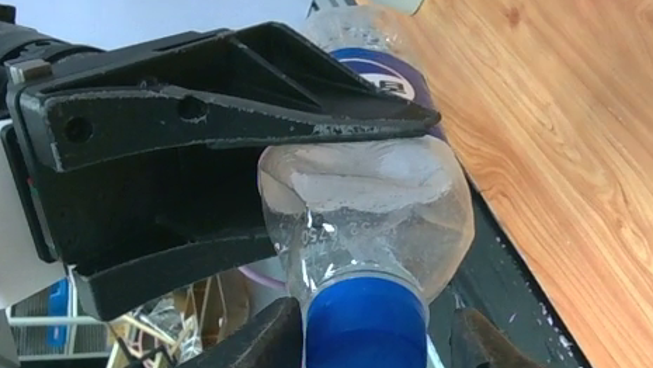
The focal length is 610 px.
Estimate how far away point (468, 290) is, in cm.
47.7
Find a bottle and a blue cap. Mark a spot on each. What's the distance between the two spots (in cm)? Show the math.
Bottle: pixel (368, 221), depth: about 17.4 cm
Blue cap: pixel (365, 320), depth: about 13.8 cm
Gap in the image plane: about 2.4 cm
Depth gap = 17.4 - 13.8 = 3.6 cm
Straight-line distance = sqrt(gap in the image plane^2 + depth gap^2) = sqrt(2.4^2 + 3.6^2) = 4.3 cm
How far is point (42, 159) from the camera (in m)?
0.172
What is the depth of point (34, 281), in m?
0.202
